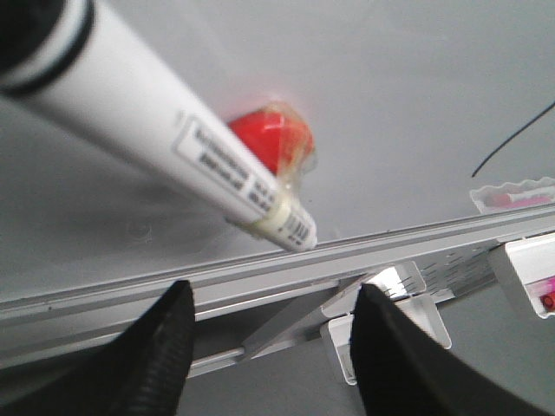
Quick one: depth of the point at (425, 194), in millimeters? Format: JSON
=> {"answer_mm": 209}
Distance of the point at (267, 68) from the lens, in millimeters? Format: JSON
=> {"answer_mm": 93}
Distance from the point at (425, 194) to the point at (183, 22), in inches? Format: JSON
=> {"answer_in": 6.4}
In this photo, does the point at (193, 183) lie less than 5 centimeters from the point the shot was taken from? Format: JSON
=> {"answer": false}
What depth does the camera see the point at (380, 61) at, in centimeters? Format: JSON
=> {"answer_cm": 10.4}
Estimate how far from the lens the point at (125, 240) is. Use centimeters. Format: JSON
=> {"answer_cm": 15.1}
